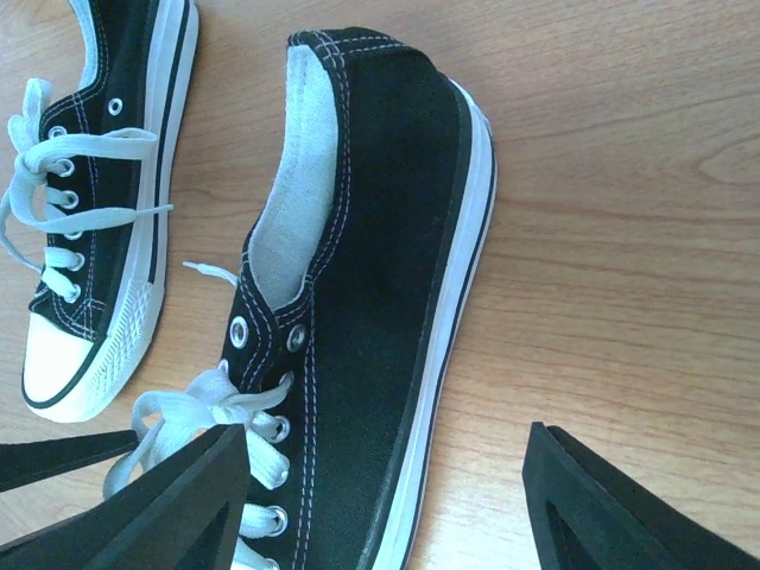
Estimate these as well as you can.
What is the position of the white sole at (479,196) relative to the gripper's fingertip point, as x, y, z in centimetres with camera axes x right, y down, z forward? (3.1, -6.3, 5.7)
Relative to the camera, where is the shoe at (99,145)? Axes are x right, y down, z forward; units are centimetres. (-13.1, -6.5, 21.5)
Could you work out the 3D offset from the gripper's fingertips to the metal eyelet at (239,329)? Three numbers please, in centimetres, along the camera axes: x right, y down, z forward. (-4.5, -2.0, 4.8)
